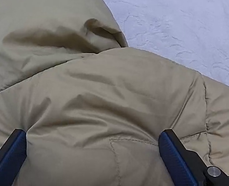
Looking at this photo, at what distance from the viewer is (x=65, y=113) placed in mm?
94

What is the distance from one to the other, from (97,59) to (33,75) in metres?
0.038

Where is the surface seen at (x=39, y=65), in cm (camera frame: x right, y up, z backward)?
(-4.3, 1.5, -10.4)

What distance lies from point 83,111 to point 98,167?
0.095 feet

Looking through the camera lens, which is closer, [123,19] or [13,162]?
[13,162]

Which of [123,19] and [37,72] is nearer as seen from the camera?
[37,72]

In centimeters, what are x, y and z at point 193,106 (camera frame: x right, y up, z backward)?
(5.0, -0.9, -11.5)

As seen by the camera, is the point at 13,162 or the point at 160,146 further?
the point at 160,146

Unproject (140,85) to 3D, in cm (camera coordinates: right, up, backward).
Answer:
(1.4, 0.4, -10.5)

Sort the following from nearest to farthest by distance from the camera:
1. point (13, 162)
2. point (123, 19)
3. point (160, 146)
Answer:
point (13, 162)
point (160, 146)
point (123, 19)

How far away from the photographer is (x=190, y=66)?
23.9 cm

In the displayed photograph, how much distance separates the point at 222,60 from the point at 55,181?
27.3 centimetres

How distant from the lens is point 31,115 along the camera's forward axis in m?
0.098

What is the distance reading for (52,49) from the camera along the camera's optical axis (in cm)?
10.8

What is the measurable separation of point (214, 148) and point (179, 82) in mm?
50

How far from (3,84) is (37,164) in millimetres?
56

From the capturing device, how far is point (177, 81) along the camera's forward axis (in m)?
0.116

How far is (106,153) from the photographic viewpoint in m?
0.088

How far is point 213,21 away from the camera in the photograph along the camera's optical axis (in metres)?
0.291

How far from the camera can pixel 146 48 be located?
0.781 ft

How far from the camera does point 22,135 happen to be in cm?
9.3

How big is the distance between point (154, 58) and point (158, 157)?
0.198 ft

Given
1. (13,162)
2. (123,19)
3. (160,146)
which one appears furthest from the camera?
(123,19)
